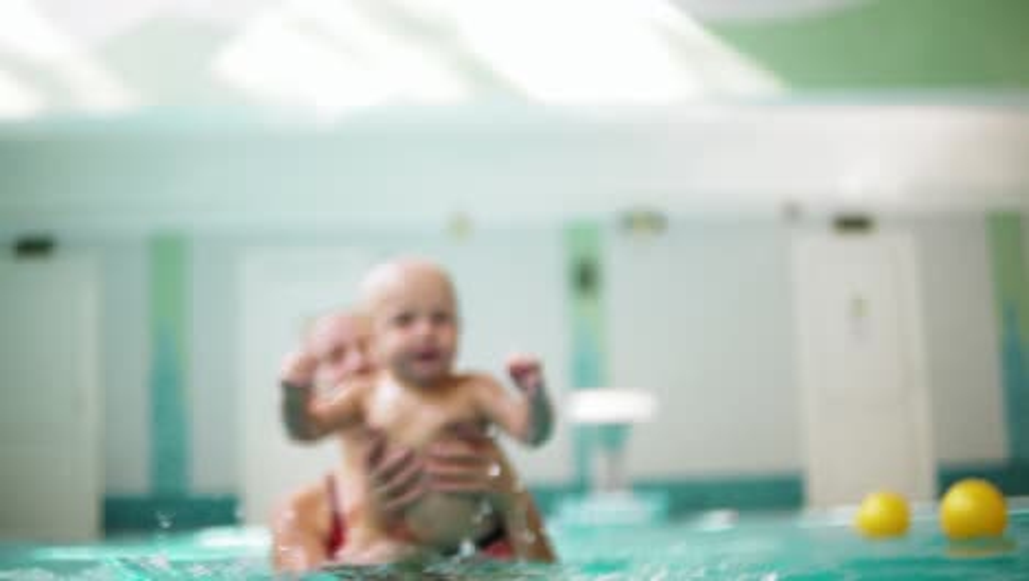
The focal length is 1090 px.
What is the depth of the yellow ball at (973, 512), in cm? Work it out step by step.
Edge pixels: (939, 509), (1007, 509)
True span ~ 22.7 cm
Span in pixels = 1007 - 939 = 68 px
Distance from the camera = focal length * true span / span in pixels = 1090 * 22.7 / 68 = 363.9 cm
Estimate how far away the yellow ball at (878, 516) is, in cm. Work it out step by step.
Edge pixels: (854, 515), (910, 515)
True span ~ 22.3 cm
Span in pixels = 910 - 854 = 56 px
Distance from the camera = focal length * true span / span in pixels = 1090 * 22.3 / 56 = 434.1 cm
